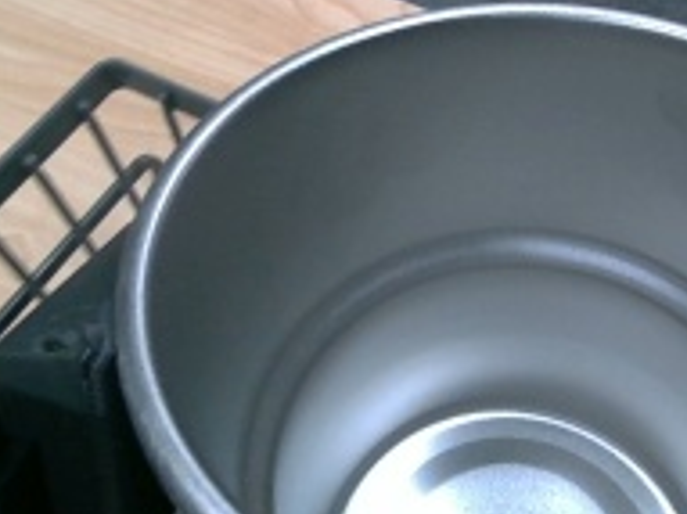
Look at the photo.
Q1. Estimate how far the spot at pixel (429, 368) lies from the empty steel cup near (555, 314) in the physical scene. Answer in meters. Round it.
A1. 0.02 meters

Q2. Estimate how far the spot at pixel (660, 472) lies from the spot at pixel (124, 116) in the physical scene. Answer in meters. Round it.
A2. 0.29 meters

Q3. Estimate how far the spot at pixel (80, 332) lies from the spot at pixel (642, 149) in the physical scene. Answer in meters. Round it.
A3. 0.07 meters

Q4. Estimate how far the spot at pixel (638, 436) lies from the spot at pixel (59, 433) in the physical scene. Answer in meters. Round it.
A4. 0.08 meters

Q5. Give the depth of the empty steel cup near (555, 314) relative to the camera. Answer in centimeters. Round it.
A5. 11 centimeters

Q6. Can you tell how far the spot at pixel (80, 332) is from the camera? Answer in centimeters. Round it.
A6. 7 centimeters

